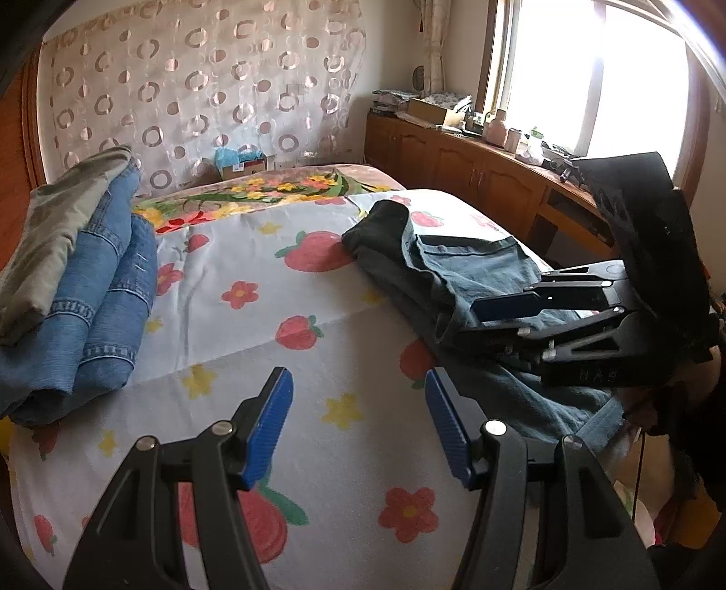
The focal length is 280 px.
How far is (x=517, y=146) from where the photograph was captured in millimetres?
1209

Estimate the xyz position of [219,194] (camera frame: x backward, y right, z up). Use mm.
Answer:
(-1025, -606, 459)

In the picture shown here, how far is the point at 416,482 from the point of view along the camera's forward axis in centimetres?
13.5

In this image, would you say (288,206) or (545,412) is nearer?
(545,412)

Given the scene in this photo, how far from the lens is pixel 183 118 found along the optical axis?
3.965 ft

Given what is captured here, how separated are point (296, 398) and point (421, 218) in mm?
301

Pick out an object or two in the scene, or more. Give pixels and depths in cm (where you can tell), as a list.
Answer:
- olive garment (90, 295)
- small box (240, 165): 149.9 cm
- bare strawberry-print sheet (281, 290): 24.1 cm
- wooden cabinet (476, 168): 128.4 cm

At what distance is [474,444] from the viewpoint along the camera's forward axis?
69mm

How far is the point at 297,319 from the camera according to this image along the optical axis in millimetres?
219

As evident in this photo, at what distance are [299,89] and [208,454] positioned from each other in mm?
2083

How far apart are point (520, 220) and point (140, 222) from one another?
1438 millimetres

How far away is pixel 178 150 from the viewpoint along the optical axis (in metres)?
1.34

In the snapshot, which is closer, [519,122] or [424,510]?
[424,510]

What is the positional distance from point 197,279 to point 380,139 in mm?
2022

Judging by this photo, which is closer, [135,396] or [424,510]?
[424,510]

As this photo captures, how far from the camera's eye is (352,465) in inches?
5.56

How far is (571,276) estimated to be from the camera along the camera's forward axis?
0.550ft

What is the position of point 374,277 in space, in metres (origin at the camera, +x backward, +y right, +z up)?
(-0.257, 0.012, 0.023)
